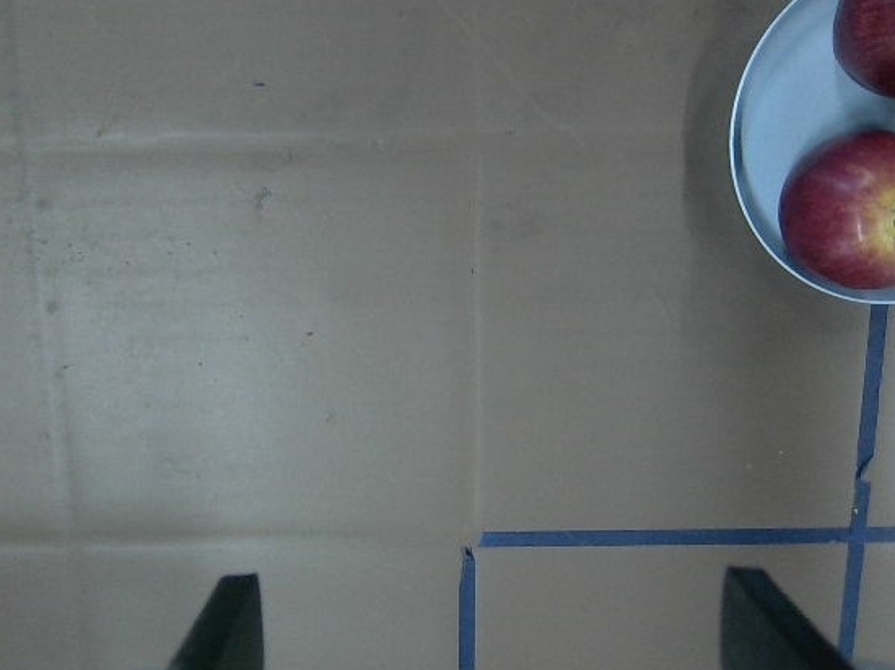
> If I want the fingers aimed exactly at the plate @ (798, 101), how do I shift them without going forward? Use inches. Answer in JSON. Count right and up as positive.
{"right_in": 7.3, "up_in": 5.9}
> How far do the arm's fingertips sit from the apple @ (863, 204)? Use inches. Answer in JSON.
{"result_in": 11.7}
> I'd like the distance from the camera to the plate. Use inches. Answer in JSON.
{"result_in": 16.1}
